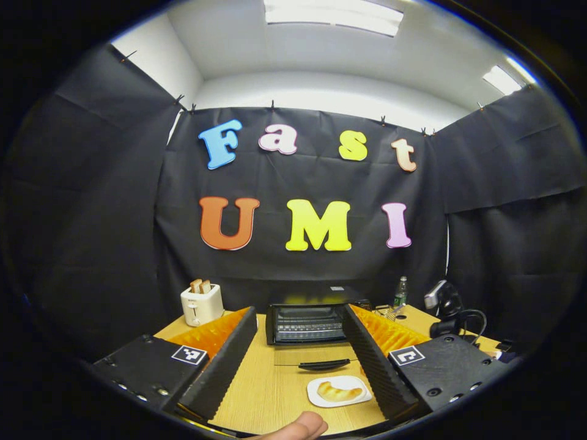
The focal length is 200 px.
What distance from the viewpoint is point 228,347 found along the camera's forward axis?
0.268ft

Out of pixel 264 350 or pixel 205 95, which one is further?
pixel 205 95

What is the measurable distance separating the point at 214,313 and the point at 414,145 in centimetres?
173.7

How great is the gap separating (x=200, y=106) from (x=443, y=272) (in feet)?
7.367

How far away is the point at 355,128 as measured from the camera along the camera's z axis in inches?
46.48

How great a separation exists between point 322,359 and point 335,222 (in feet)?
2.612

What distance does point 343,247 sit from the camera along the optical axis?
104.3 cm

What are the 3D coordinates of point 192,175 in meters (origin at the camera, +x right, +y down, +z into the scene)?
(-0.583, -0.295, 0.995)

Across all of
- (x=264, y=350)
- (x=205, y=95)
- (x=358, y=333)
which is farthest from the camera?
(x=205, y=95)

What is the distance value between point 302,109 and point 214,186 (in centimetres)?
82.7

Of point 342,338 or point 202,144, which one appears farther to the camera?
point 202,144

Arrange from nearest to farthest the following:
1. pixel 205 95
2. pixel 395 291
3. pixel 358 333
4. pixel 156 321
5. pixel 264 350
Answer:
pixel 358 333
pixel 264 350
pixel 156 321
pixel 395 291
pixel 205 95

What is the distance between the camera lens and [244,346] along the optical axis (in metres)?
0.105

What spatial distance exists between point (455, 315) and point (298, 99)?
1541mm

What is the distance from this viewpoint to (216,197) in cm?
100.3

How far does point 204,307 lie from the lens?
1.974 ft

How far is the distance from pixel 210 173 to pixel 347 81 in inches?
57.89

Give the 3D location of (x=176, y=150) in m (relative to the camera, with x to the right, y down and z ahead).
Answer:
(-0.726, -0.489, 0.973)

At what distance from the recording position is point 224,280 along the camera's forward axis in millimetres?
934

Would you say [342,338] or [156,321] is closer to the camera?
[342,338]

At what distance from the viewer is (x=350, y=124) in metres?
1.178

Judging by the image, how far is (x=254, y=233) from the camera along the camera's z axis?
1007 millimetres

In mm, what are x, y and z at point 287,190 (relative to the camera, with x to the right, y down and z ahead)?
(-36, -187, 1070)
